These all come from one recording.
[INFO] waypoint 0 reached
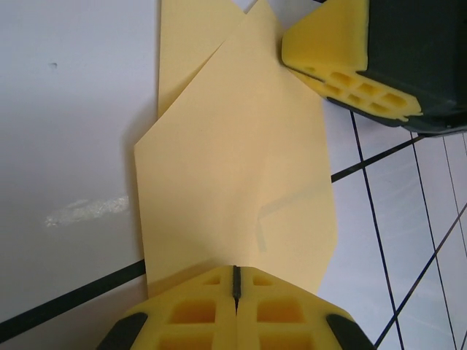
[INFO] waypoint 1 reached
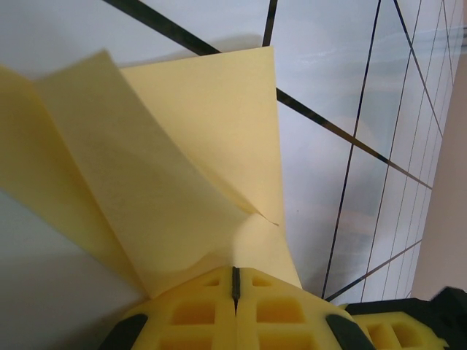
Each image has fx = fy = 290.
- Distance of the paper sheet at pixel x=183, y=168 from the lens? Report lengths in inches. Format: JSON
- {"value_in": 2.8}
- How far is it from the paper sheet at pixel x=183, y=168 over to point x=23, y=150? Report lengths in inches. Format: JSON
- {"value_in": 1.3}
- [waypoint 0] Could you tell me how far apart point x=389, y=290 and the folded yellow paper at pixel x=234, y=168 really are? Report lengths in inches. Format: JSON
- {"value_in": 5.8}
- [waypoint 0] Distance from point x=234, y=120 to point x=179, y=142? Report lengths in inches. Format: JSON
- {"value_in": 1.1}
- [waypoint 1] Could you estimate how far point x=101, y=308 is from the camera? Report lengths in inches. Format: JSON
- {"value_in": 2.5}
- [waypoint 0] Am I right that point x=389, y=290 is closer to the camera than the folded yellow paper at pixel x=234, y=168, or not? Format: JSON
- {"value": false}
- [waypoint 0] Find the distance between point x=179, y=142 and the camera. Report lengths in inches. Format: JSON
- {"value_in": 3.7}
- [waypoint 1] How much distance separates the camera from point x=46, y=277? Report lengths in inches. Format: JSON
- {"value_in": 2.1}
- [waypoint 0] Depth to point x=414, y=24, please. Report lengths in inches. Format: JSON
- {"value_in": 4.0}
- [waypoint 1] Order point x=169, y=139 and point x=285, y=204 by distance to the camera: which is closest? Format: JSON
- {"value": "point x=169, y=139"}
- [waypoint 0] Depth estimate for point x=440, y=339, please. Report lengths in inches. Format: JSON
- {"value_in": 9.2}
